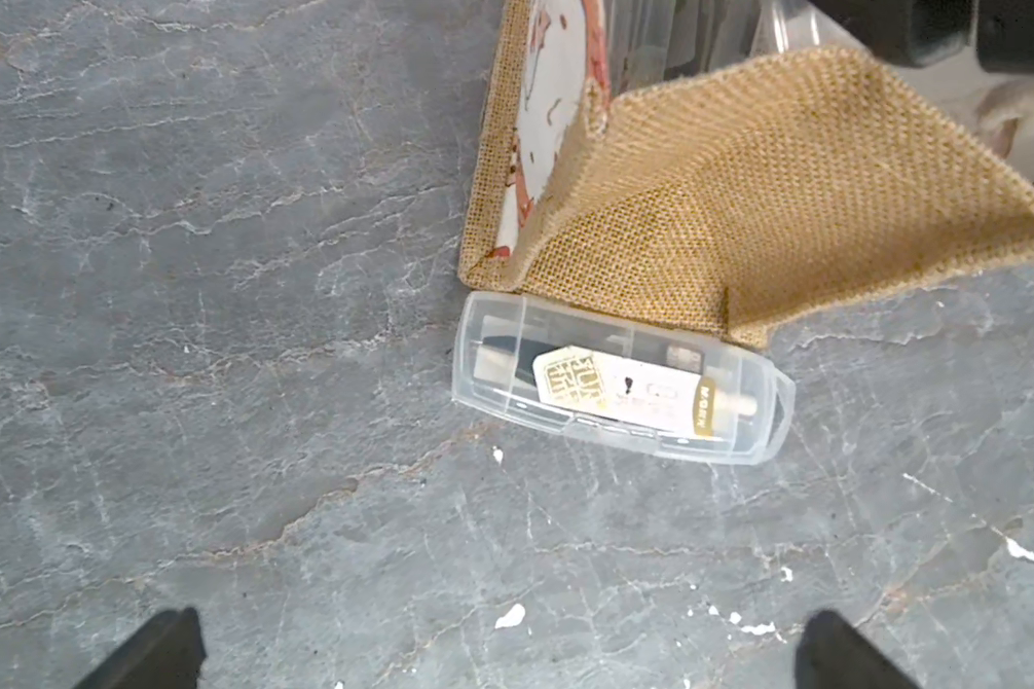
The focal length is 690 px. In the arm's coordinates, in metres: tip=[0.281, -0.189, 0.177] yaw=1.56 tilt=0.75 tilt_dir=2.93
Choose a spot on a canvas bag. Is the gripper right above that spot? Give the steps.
Canvas bag: pixel (779, 176)
Where the gripper would land: (416, 515)
Offset right in the picture ≈ 0.103 m
Offset up in the picture ≈ 0.098 m
Picture right, in the arm's axes = (cos(yaw), sin(yaw)) = (cos(1.56), sin(1.56)) = (0.011, 1.000)
Picture up, in the arm's axes = (-sin(yaw), cos(yaw)) = (-1.000, 0.011)
Move = offset right * picture right + offset up * picture up = 0.103 * (0.011, 1.000) + 0.098 * (-1.000, 0.011) = (-0.097, 0.104) m
Goal = tip + move = (0.281, -0.189) + (-0.097, 0.104) = (0.184, -0.085) m
Distance to move = sqrt((-0.097)^2 + 0.104^2) = 0.142 m
Lined up (within 0.02 m)? 0.142 >= 0.02, so no
